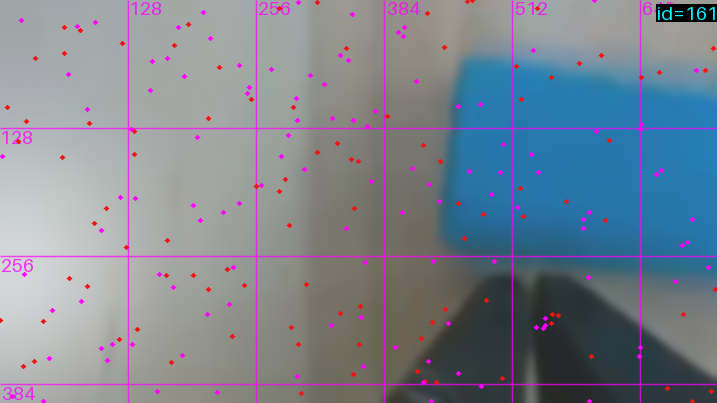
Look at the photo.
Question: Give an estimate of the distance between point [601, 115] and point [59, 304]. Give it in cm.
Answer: 7.4

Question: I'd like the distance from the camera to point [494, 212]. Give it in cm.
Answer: 9.4

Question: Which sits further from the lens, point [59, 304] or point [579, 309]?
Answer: point [59, 304]

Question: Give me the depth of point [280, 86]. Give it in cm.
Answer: 11.2

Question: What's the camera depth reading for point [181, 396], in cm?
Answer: 10.8

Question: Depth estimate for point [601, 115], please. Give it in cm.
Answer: 9.3

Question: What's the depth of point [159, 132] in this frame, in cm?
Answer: 11.2

